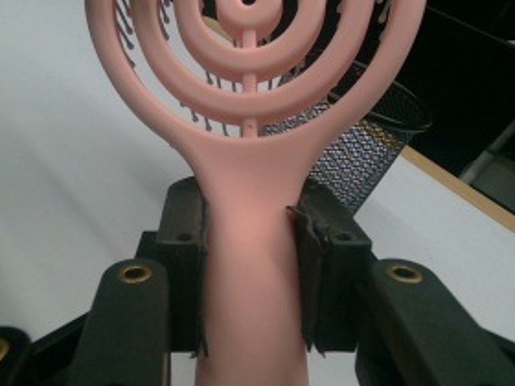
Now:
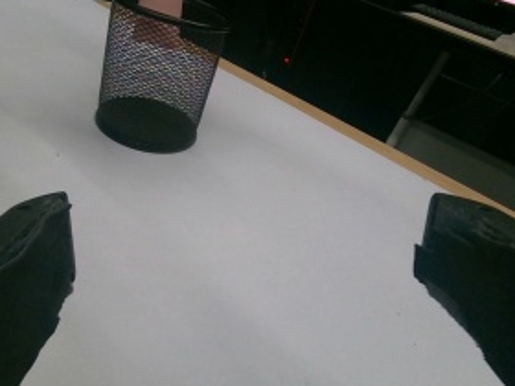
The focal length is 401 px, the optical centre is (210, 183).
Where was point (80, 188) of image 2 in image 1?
hidden
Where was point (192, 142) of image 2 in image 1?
hidden
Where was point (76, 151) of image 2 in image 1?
hidden
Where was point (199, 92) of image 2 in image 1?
[368, 189]
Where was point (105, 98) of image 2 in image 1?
hidden
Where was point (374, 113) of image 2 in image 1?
[452, 141]
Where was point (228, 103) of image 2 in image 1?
hidden
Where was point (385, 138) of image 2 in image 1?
[461, 171]
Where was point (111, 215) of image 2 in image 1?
hidden
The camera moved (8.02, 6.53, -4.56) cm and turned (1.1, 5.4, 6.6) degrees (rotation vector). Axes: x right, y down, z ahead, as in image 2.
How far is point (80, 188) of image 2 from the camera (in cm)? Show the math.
In image 1: hidden, so can't triangulate
Estimated depth ≈ 24.3 cm
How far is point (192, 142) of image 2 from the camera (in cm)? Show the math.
In image 1: hidden, so can't triangulate
Estimated depth ≈ 32.0 cm
